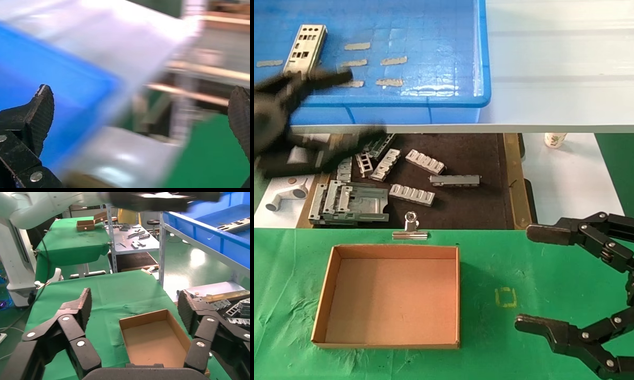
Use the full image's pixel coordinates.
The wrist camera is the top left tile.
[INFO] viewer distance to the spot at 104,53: 52.4 centimetres.
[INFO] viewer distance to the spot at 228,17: 137.8 centimetres.
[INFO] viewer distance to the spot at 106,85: 33.3 centimetres.
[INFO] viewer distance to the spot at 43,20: 63.0 centimetres.
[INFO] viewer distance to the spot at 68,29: 60.9 centimetres.
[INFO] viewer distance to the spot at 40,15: 65.0 centimetres.
